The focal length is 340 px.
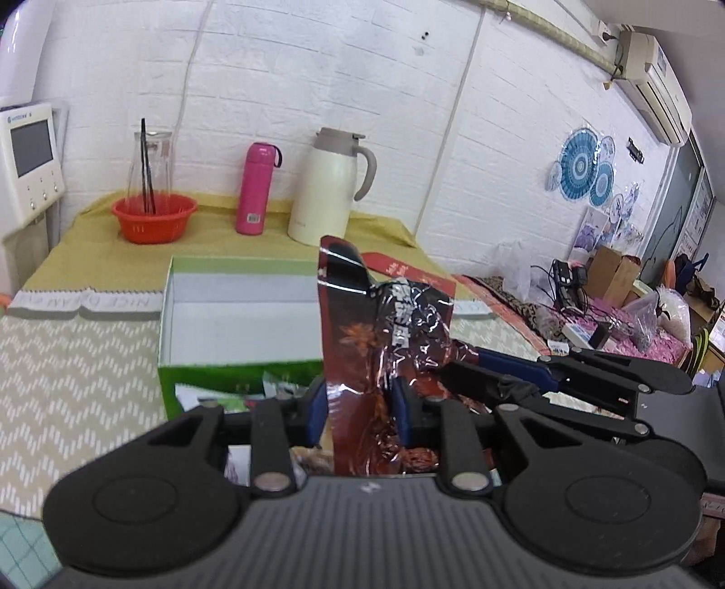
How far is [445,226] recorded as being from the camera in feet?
3.260

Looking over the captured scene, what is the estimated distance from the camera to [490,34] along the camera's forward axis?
2.261ft

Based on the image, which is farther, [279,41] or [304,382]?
[279,41]

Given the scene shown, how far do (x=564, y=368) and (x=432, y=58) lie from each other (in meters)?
0.845

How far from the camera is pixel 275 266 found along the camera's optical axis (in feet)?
1.469

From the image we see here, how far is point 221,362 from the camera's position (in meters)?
0.342

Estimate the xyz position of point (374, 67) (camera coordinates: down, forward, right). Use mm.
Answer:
(-555, 662, 1)

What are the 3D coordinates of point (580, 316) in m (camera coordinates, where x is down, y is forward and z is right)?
(0.052, 1.048, 0.739)

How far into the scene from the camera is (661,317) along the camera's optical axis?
1267mm

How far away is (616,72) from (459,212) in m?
0.977

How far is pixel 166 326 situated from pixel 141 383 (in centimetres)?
6.5

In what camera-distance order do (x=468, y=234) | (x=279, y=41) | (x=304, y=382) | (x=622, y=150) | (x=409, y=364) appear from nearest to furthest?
(x=409, y=364) < (x=304, y=382) < (x=279, y=41) < (x=468, y=234) < (x=622, y=150)

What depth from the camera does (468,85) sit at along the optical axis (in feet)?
2.507

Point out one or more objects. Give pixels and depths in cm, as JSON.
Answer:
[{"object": "green box", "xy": [236, 290], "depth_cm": 43.6}]

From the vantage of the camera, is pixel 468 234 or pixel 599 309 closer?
pixel 468 234

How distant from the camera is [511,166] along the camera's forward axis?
96.9cm

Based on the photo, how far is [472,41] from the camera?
0.695m

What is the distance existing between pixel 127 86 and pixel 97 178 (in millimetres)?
215
